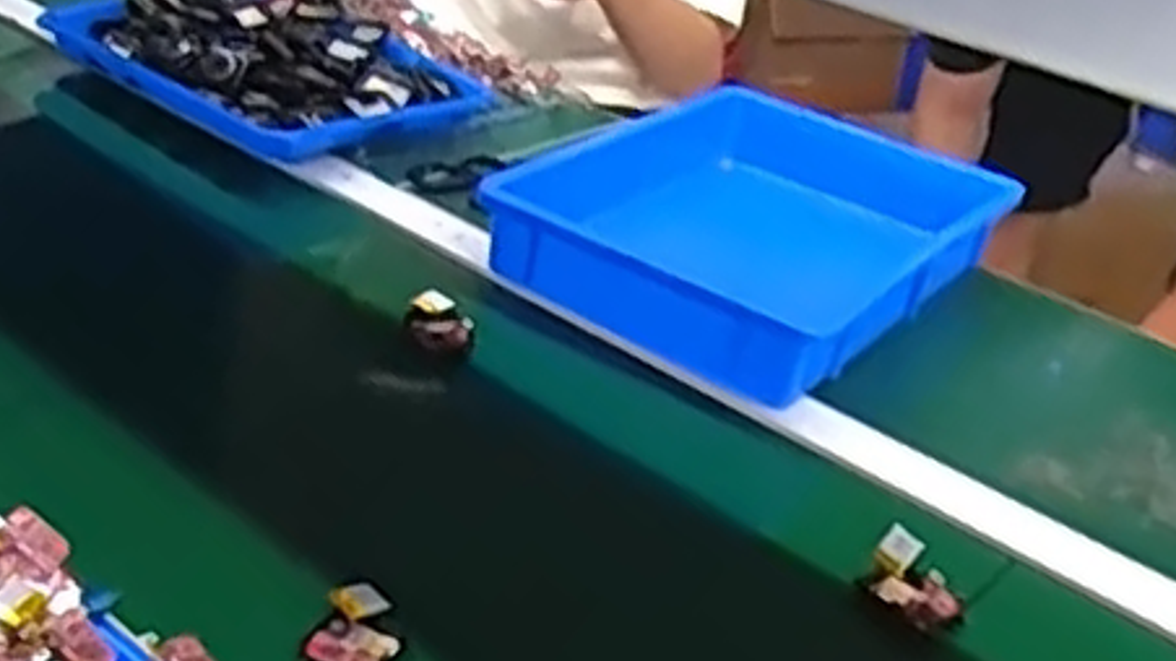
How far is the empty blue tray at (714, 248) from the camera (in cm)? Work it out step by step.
Edges: (478, 196), (1012, 203)
Actual size ≈ 37.5 cm
Size in the image = √((1012 - 478)² + (203 - 196)²) = 534 px
Focal length ≈ 1510 px
Depth = focal length × actual size / size in the image = 1510 × 37.5 / 534 = 106.0 cm
